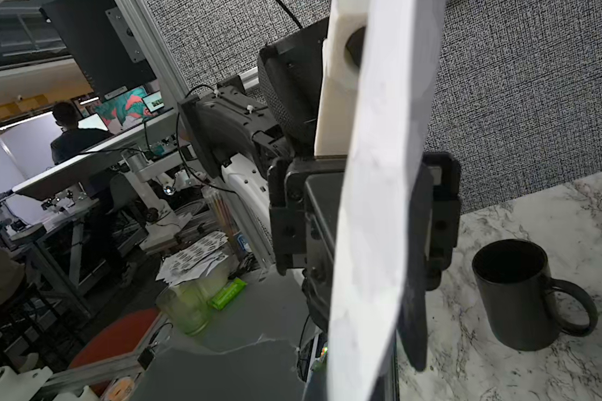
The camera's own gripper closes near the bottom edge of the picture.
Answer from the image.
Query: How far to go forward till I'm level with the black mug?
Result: 25.9 cm.
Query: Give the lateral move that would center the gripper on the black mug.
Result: Right: 21.0 cm.
